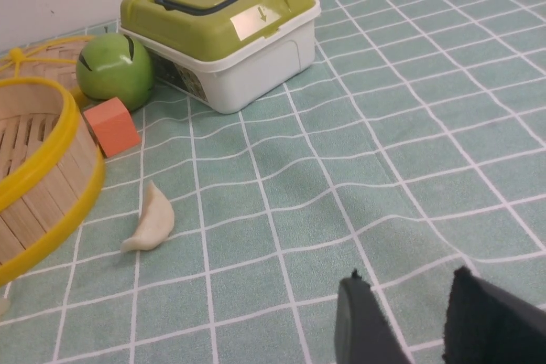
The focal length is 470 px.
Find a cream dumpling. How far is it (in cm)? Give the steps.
Position in the image: (152, 221)
Edges: (139, 217), (172, 230)
Apparent span = √((172 − 139)² + (230 − 217)²) = 35 px
Actual span ≈ 2.4 cm
Distance = focal length × actual span ÷ apparent span = 470 × 2.4 ÷ 35 = 32.2 cm
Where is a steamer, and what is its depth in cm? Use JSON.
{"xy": [7, 210], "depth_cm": 32.3}
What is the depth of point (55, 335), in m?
0.297
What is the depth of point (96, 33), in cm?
68.9
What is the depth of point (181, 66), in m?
0.445
